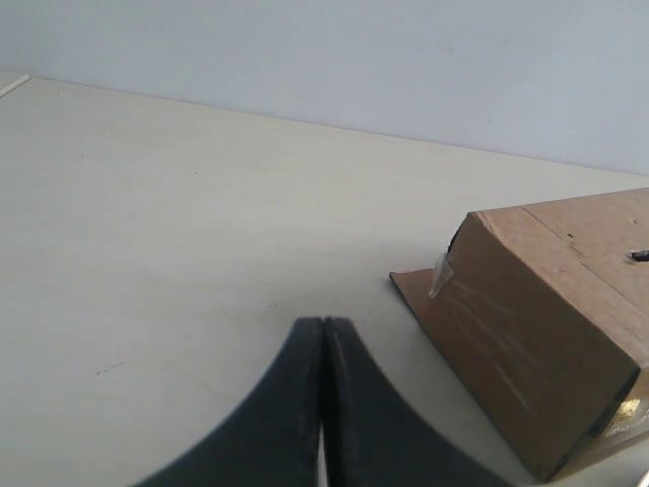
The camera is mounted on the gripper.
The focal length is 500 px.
So how far away from us is the box seen at 548,336 in this picture? Report lengths in inches.
11.0
What distance separates the point at 466,156 from the camera? Report lengths in inches.
26.3
which one closer to camera, the point at 505,337 or the point at 300,87?
point at 505,337
How much distance separates the camera from the point at 245,150? Report lengths in inches.
23.1
camera to the point at 123,368 longer than camera to the point at 308,238? True or false?
False
